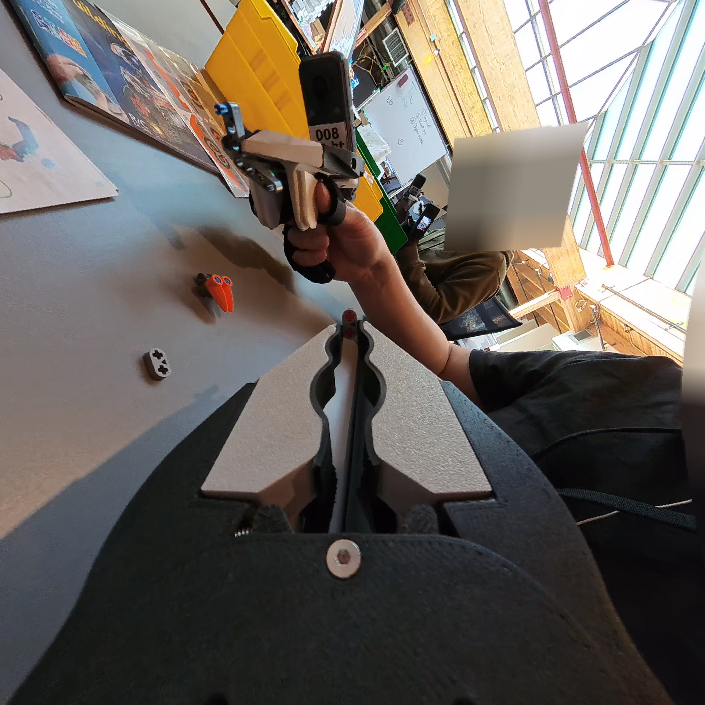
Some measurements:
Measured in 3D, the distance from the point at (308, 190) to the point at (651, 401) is 38 cm.
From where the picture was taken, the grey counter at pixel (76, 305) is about 13 cm away.
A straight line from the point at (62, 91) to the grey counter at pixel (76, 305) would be 14 cm long.
